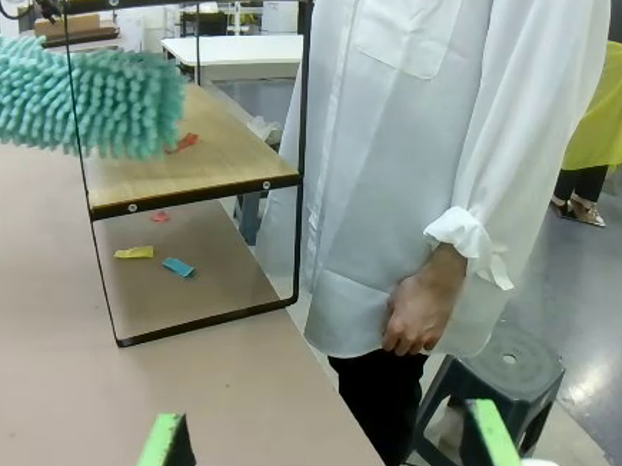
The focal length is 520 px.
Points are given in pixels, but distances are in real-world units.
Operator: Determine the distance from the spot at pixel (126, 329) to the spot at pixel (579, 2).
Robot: approx 58.1 centimetres
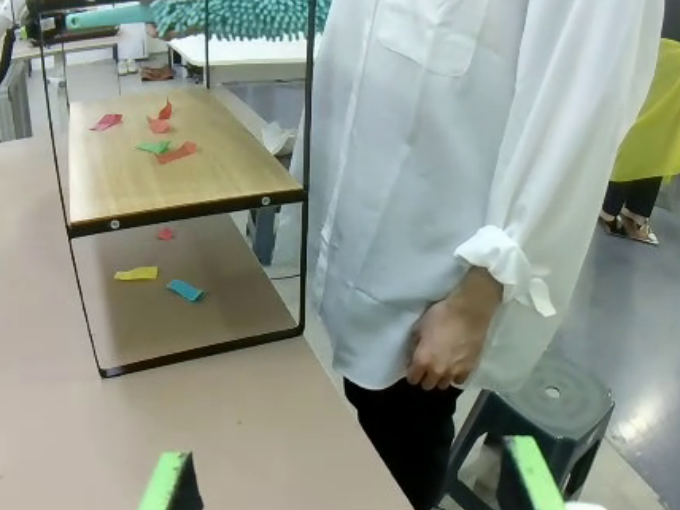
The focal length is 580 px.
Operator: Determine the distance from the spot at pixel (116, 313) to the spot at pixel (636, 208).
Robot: approx 300.1 centimetres
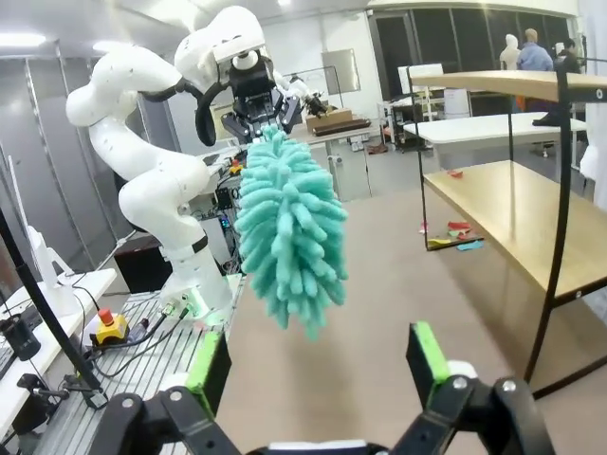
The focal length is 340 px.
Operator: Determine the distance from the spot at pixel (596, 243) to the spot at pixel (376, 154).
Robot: approx 529.2 centimetres
